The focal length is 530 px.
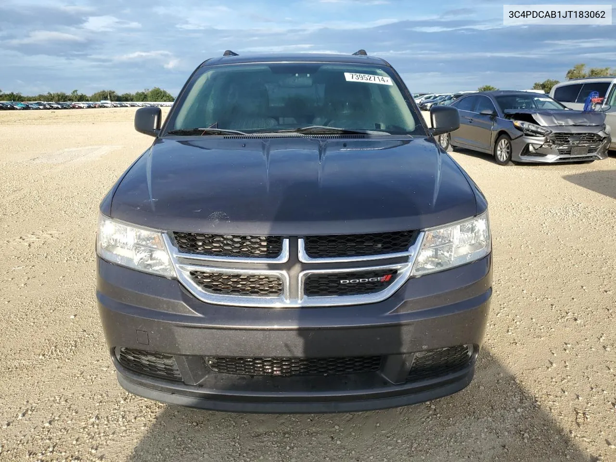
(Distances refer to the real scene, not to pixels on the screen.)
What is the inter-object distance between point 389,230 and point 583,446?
1.34 m

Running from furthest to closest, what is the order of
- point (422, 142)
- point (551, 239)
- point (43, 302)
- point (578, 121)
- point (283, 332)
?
point (578, 121) → point (551, 239) → point (43, 302) → point (422, 142) → point (283, 332)

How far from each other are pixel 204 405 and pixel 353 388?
1.95ft

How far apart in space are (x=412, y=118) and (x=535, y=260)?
7.31ft

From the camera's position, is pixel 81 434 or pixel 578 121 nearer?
pixel 81 434

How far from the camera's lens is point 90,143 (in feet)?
51.7

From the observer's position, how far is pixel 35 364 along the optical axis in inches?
120

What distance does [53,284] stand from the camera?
4.26 metres

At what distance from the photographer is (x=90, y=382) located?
2.86m

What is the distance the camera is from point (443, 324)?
81.5 inches

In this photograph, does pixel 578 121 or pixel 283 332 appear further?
pixel 578 121

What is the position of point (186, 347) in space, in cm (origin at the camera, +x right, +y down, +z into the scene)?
(-46, 44, 203)

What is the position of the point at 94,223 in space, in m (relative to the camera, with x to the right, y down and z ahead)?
(-2.46, -0.09, 6.15)

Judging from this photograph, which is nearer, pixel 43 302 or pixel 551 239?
pixel 43 302

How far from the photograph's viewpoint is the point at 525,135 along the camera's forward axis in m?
10.2

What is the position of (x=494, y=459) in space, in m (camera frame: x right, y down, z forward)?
(0.79, 0.97, 2.26)

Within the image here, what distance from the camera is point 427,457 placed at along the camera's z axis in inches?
89.8

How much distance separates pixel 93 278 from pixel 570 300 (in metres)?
3.72

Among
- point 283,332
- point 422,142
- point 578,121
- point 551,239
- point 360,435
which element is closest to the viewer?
point 283,332

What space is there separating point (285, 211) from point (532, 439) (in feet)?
4.99

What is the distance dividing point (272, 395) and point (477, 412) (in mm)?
1127

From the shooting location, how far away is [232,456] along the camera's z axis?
228 cm

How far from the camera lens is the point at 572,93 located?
12.7 metres
